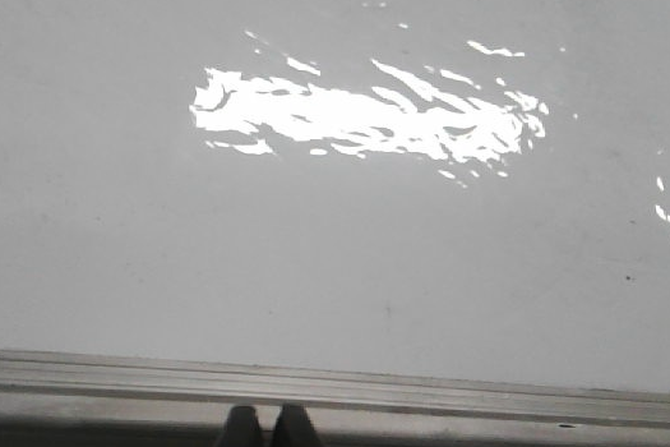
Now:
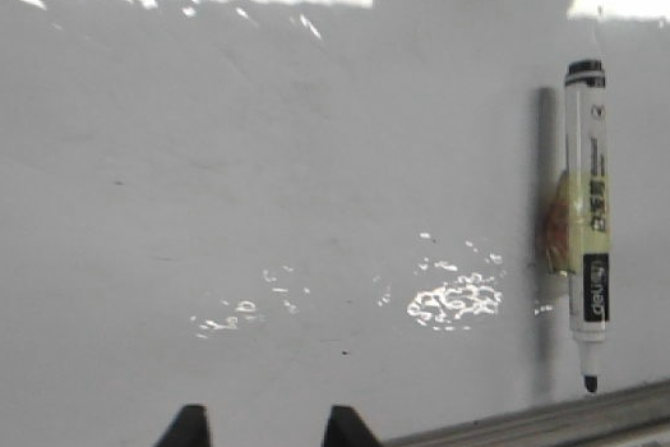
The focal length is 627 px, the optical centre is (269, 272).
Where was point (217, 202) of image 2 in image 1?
[496, 93]
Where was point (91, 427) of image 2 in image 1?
[356, 287]
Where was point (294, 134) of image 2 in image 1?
[574, 44]
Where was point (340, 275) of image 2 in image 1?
[621, 190]
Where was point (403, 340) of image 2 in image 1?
out of view
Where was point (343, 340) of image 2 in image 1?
[626, 261]
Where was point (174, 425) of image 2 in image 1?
on the gripper
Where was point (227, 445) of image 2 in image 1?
[495, 346]
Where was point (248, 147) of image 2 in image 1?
[528, 48]
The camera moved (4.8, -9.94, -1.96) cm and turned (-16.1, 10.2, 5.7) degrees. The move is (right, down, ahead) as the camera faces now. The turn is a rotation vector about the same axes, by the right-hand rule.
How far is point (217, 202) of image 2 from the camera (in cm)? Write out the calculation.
In image 1: (496, 93)
Lens distortion: small
With the camera's turn undone = (496, 93) rotated by (16.1, -10.2, -5.7) degrees = (368, -125)
Parallax in y = -125 − 202 = -327 px
Pixels from centre = -125 − 272 = -397 px
Depth = (focal length × move down − pixels from centre × move ahead) / parallax = (627 × (-9.94) − (-397) × (-1.96)) / (-327) = (-6232.38 − 778.12) / (-327) = -7010.5 / (-327) = 21.4 cm
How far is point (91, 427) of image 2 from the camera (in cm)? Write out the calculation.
In image 1: (356, 287)
Lens distortion: small
With the camera's turn undone = (356, 287) rotated by (16.1, -10.2, -5.7) degrees = (236, 104)
Parallax in y = 104 − 427 = -323 px
Pixels from centre = 104 − 272 = -168 px
Depth = (focal length × move down − pixels from centre × move ahead) / parallax = (627 × (-9.94) − (-168) × (-1.96)) / (-323) = (-6232.38 − 329.28) / (-323) = -6561.66 / (-323) = 20.3 cm
